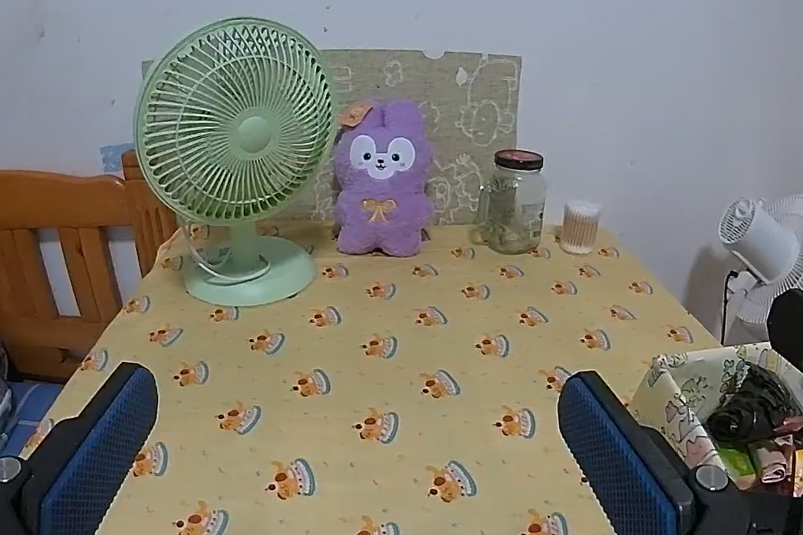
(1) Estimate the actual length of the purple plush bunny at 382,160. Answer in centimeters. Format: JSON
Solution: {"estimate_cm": 21.5}
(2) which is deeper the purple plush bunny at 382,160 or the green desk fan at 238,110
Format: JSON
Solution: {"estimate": "purple plush bunny"}
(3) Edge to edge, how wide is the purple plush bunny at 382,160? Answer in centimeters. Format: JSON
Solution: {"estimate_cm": 12.2}
